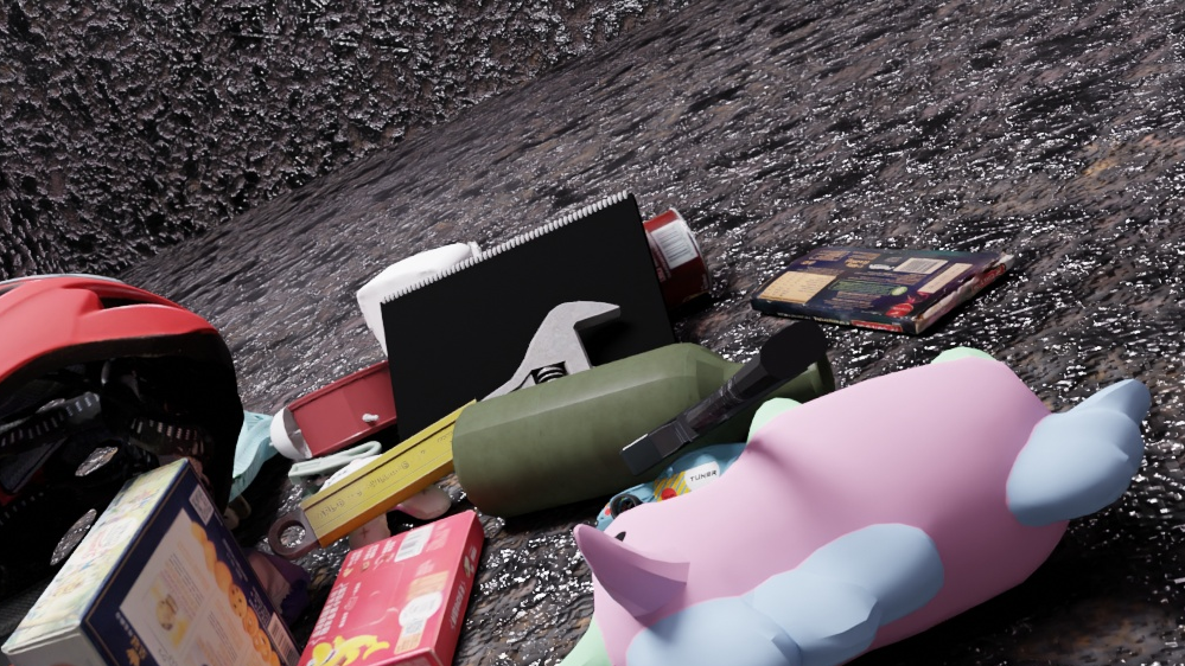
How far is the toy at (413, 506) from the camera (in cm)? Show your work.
Edge pixels: (349, 538), (450, 498)
Real span ≈ 7.3 cm
Span in the image = sqrt((450 - 349)^2 + (538 - 498)^2) = 109 px
Focal length ≈ 1090 px
Depth = focal length * real span / span in the image = 1090 * 7.3 / 109 = 73.0 cm
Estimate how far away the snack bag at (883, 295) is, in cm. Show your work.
Edge pixels: (752, 305), (1013, 257)
Real span ≈ 16.4 cm
Span in the image = sqrt((1013 - 752)^2 + (305 - 257)^2) = 265 px
Depth = focal length * real span / span in the image = 1090 * 16.4 / 265 = 67.5 cm
